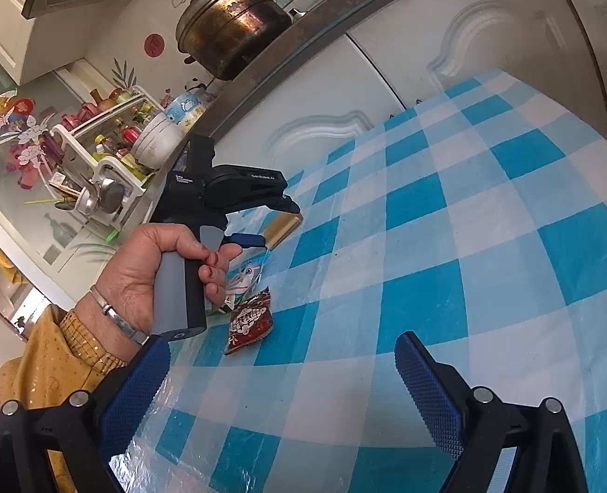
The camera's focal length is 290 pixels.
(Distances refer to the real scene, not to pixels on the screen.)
- Estimate the distance that separates point [190, 125] and point [111, 221].
- 0.383 m
- In this photo, does point [190, 125] lie less than 0.4 m from the point the shot was taken from?
- no
- Could you figure out which of point [111, 221] and point [313, 316] is farther away?
- point [111, 221]
